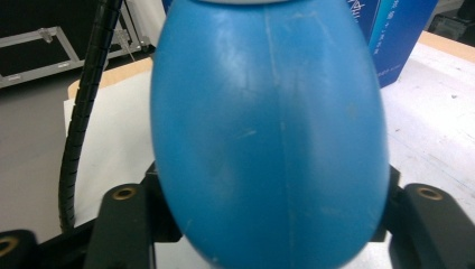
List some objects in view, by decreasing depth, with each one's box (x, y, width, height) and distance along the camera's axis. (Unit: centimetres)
- metal frame: [0, 2, 150, 87]; 146.3 cm
- blue box: [347, 0, 91, 87]; 23.0 cm

